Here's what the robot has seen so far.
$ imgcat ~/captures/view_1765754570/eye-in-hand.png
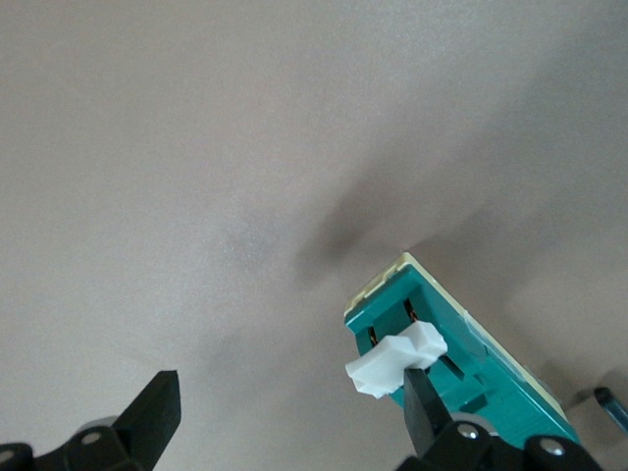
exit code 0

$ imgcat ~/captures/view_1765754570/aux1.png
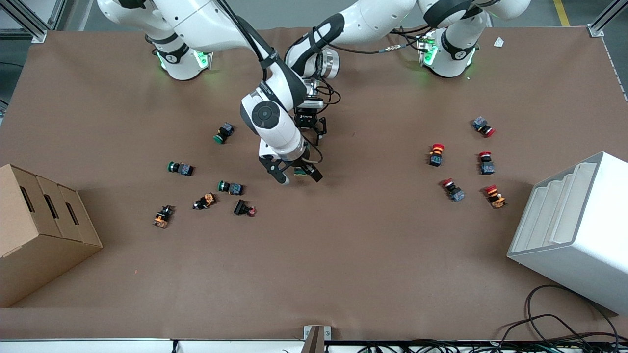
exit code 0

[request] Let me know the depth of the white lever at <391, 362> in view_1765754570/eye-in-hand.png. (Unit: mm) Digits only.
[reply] 144
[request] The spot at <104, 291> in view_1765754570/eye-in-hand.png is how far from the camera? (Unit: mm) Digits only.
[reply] 236
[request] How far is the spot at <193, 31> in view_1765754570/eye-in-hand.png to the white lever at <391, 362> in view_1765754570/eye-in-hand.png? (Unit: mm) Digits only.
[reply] 176
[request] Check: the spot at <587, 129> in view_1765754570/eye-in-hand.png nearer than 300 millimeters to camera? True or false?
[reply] True.
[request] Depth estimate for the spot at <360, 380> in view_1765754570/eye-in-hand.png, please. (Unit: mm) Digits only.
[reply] 150
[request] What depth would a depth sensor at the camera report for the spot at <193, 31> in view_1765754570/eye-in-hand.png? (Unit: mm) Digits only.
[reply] 183
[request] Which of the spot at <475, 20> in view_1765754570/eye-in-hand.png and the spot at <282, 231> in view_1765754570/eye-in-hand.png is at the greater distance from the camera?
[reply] spot at <282, 231> in view_1765754570/eye-in-hand.png
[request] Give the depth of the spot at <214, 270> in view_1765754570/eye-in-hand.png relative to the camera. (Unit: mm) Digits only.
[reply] 218
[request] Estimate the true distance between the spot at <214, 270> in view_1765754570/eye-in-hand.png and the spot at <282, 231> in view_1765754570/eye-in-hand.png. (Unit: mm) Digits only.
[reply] 48
